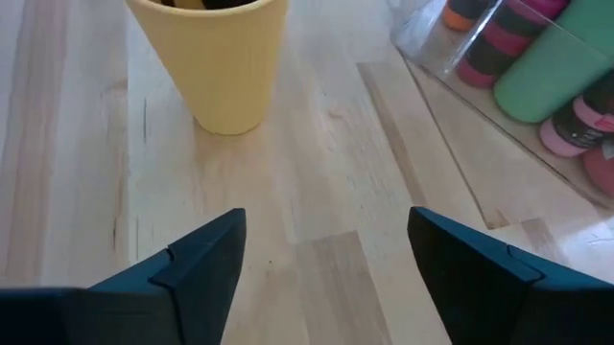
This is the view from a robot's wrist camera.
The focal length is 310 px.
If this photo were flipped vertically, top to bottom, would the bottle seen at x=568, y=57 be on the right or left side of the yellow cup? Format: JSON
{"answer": "right"}

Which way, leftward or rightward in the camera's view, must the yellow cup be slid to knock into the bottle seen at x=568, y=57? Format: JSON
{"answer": "rightward"}

